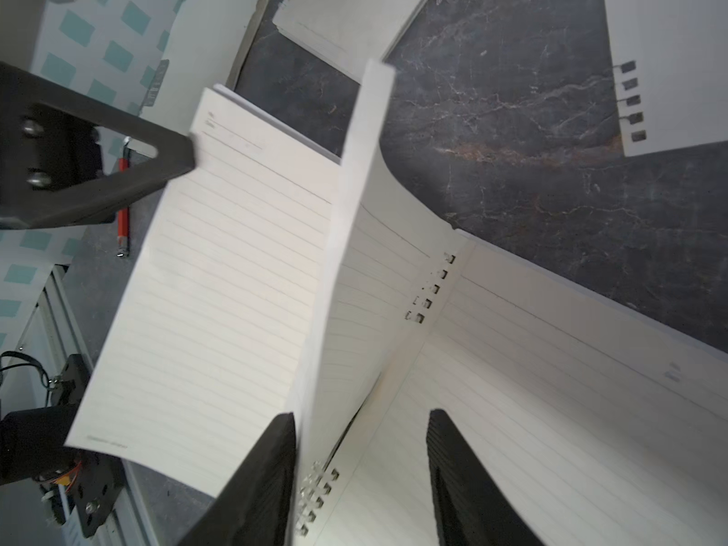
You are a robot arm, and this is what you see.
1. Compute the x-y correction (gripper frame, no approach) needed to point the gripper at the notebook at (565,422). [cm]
9.8 centimeters right, then 4.1 centimeters down
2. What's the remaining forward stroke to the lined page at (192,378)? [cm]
7.4 centimeters
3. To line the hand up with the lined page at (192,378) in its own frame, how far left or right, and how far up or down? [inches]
4.0 inches left, then 2.0 inches down
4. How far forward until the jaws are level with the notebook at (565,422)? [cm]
3.9 centimeters
